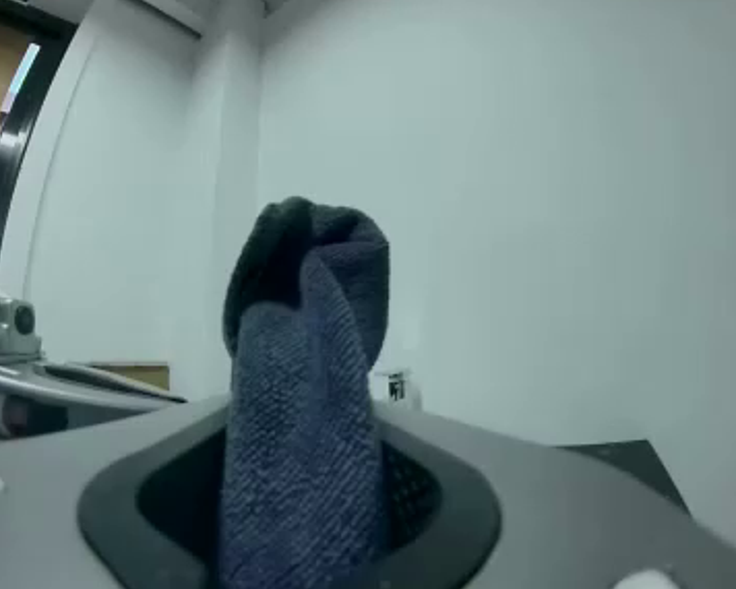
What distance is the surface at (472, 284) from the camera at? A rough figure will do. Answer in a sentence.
The depth of the surface at (472, 284) is 715 millimeters.
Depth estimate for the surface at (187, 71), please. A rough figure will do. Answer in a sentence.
The surface at (187, 71) is at a depth of 1094 millimeters.
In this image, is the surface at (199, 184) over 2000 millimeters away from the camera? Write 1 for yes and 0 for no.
0
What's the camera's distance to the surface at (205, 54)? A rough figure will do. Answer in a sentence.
Measured from the camera, the surface at (205, 54) is 1101 millimeters away.
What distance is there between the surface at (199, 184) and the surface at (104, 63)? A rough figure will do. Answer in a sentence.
As the crow flies, the surface at (199, 184) to the surface at (104, 63) is 739 millimeters.
